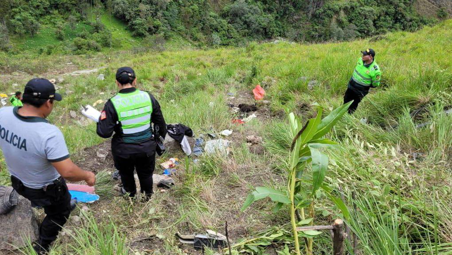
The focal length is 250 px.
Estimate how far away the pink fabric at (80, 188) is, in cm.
288.5
